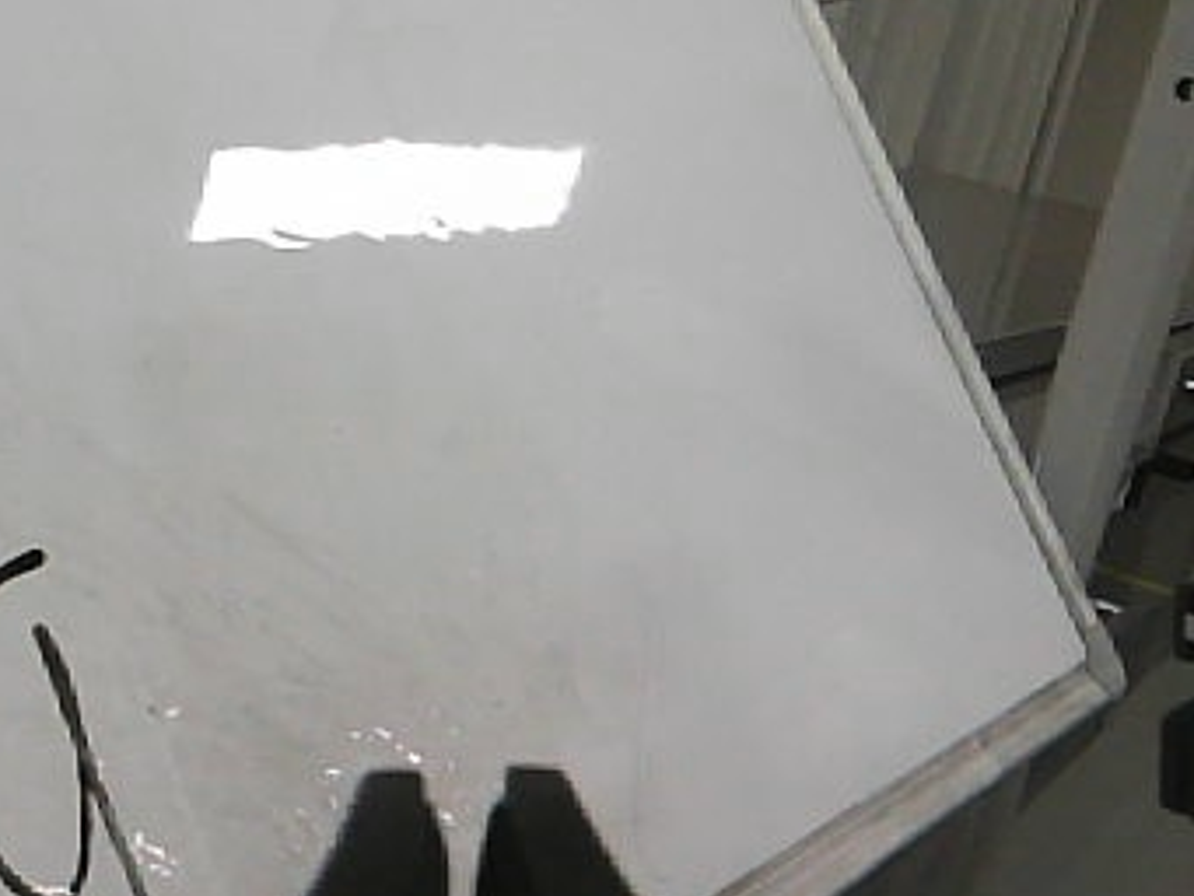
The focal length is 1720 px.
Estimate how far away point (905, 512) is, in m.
0.67
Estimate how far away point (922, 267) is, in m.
0.78
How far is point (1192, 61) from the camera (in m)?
0.72
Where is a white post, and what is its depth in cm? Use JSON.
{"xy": [1171, 232], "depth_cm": 73.3}
